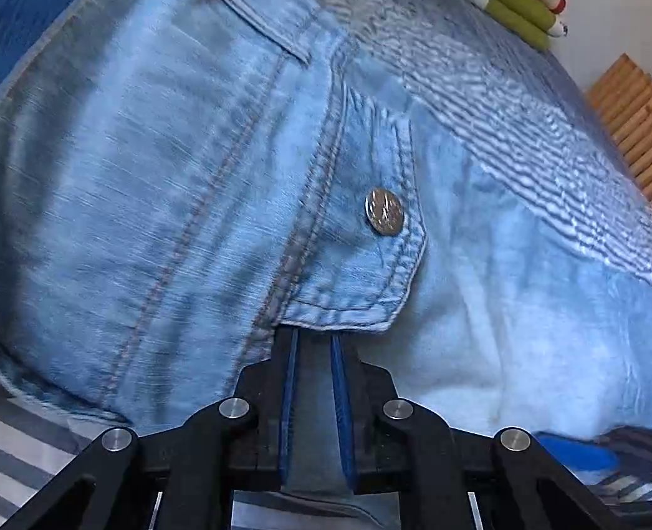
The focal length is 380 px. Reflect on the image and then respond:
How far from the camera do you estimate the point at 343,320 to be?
133 millimetres

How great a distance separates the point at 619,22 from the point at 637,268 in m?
1.493

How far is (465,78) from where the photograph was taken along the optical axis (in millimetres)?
487

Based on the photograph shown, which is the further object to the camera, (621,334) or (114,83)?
(621,334)

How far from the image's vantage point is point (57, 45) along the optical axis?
3.40 inches

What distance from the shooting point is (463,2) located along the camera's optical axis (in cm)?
92.9

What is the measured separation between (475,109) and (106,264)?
0.472 meters

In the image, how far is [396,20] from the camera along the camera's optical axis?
49.1 centimetres

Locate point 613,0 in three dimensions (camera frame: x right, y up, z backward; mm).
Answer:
(1302, 1122, -1066)

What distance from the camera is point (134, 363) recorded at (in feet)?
0.342

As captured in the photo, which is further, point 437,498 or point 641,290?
point 641,290

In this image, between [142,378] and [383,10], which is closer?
[142,378]

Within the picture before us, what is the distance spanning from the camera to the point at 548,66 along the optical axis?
1041 millimetres

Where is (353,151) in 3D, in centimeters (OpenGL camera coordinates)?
(1.1, 4.6, -15.4)

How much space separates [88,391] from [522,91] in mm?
767

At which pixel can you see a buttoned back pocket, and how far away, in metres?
(384,212), 0.157 metres

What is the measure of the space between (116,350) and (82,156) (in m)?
0.059

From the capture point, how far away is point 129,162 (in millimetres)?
103
